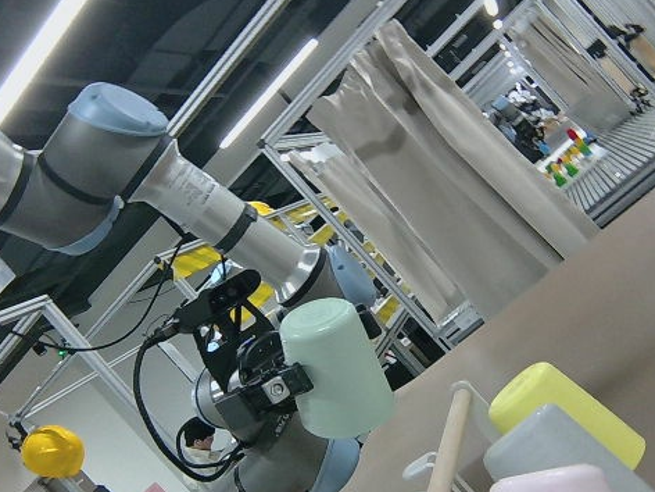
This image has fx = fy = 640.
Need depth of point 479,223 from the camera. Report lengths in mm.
approx. 2090 mm
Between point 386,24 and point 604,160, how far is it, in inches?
approx. 43.8 in
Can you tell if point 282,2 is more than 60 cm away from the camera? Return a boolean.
true
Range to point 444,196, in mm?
approx. 2128 mm
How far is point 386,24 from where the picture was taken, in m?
approx. 2.047 m
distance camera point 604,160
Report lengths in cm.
approx. 255.3 cm
